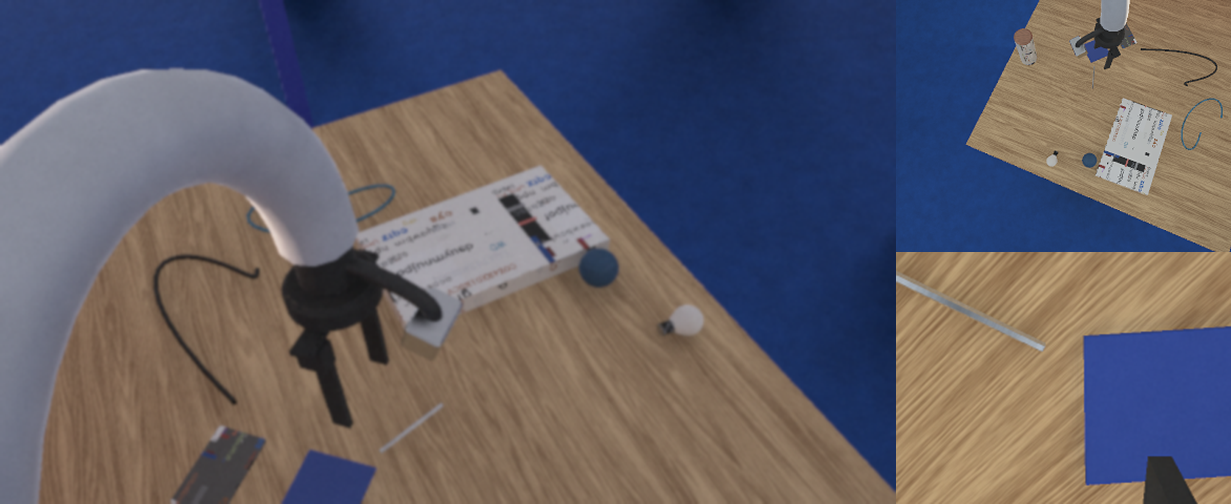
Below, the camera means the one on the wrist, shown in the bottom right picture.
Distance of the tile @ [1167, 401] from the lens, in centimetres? around 20.4 centimetres
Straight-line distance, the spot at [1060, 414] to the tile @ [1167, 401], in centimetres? around 4.5 centimetres
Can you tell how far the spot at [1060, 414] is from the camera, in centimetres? around 20.4 centimetres
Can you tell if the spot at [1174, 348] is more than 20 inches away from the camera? no
